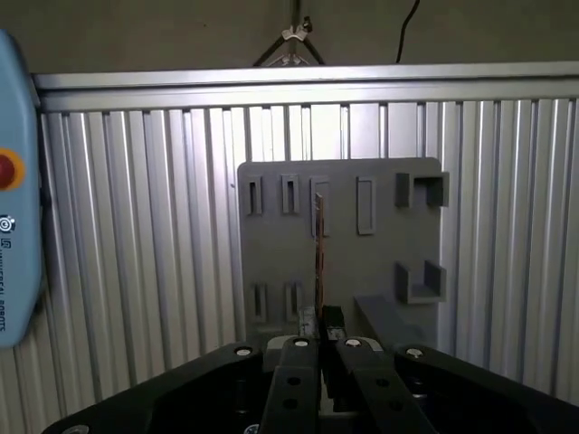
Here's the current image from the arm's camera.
Measured from the camera, the ribbed aluminium desk at (136, 235) is 36.8 cm away.
The front-to-back separation from the grey fixture plate at (362, 262) back to the plain wall at (180, 32) is 65.0 cm.
The distance of the ribbed aluminium desk at (136, 235) from the grey fixture plate at (362, 262) is about 23.6 cm.
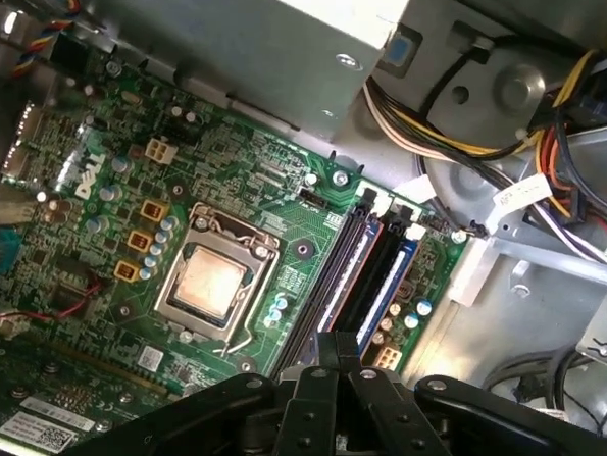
Measured from the camera, the processor socket at (212, 280) is 21.8 cm away.
The front-to-back separation from the surface at (483, 415) back to the surface at (169, 394) is 12.7 cm.
The distance of the processor socket at (212, 280) from the surface at (488, 348) is about 17.1 cm.
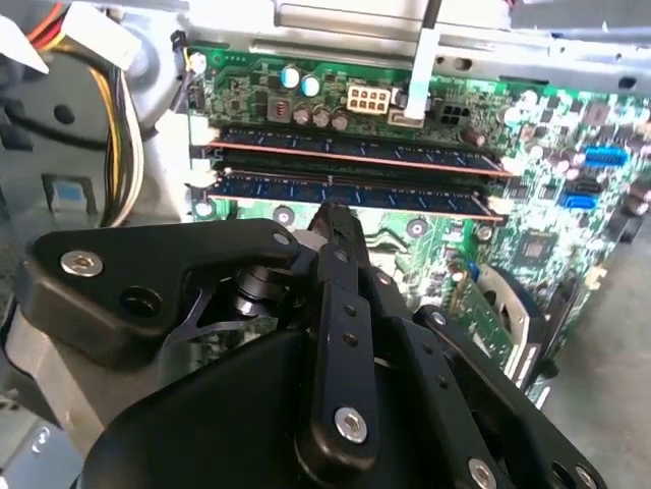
Measured from the camera, the surface at (554, 99) is 19.4 cm away.
The front-to-back separation from the motherboard at (570, 122) back to the surface at (611, 418) is 3.2 cm.
The distance of the surface at (101, 109) from the surface at (83, 51) is about 3.3 cm.
